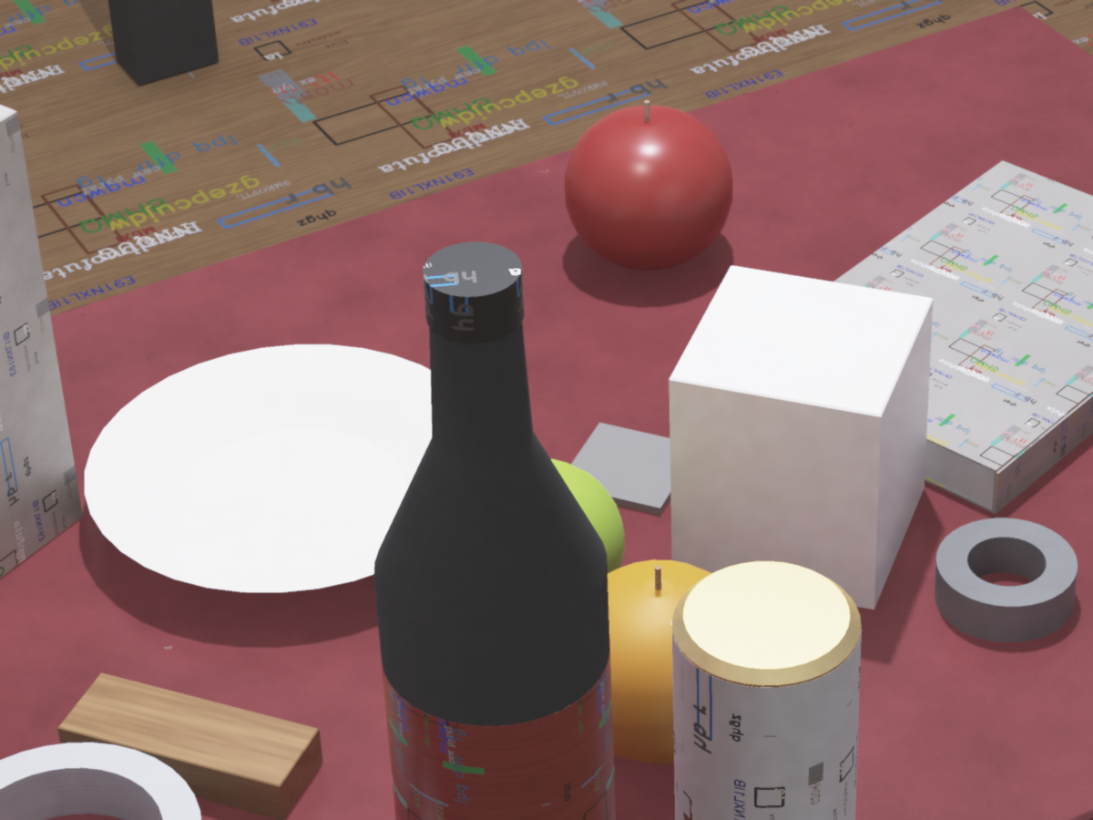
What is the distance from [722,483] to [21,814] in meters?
0.309

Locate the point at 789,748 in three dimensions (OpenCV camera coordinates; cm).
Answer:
(8.4, 11.7, 104.8)

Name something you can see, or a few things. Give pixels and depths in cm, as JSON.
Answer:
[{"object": "block", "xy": [202, 743], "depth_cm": 116.4}, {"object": "box", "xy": [801, 428], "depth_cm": 120.0}]

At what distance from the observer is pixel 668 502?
1304mm

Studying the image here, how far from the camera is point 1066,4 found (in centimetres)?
320.1

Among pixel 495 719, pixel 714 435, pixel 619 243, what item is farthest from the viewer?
pixel 619 243

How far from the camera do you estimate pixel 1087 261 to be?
1402 mm

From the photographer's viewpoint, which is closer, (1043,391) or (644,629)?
(644,629)

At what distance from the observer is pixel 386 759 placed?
118.0 cm

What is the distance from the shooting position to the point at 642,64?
3131 millimetres

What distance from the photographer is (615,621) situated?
113.6cm

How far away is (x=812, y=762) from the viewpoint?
105.5 cm

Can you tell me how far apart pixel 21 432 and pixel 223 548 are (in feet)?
0.324

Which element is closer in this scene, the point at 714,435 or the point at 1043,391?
the point at 714,435

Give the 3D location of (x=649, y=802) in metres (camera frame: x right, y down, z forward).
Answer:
(0.040, 0.150, 1.155)

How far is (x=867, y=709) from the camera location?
1.193 m

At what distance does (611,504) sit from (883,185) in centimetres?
34.7

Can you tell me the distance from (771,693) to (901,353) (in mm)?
228
